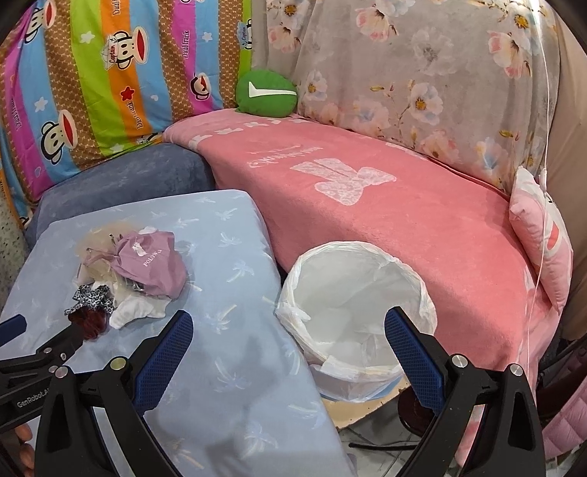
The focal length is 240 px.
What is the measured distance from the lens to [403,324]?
0.09 m

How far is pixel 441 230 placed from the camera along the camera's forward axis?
451 mm

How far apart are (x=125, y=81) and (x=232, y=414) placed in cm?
115.4

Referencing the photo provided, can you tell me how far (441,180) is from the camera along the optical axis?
68.0cm

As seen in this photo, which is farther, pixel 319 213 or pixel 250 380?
pixel 319 213

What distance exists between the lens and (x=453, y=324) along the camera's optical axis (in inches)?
13.25

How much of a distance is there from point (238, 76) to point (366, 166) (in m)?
0.97

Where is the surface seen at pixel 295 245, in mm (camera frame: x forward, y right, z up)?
(573, 4, -17)

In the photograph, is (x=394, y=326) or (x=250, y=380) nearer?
(x=394, y=326)

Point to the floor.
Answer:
(370, 465)

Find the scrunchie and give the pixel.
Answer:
(91, 321)

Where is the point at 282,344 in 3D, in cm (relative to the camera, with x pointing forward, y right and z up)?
(28.1, -1.3, -13.5)

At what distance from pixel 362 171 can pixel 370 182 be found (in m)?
0.07

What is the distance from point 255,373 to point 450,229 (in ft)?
1.61

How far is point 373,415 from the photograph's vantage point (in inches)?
29.51

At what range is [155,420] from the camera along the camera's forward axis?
0.18 m

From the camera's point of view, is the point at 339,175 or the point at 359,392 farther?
the point at 339,175

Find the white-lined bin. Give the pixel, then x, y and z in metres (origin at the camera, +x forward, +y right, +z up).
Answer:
(353, 315), at (0.505, 0.136, -0.173)

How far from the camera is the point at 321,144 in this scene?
808mm

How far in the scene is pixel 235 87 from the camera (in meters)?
1.12
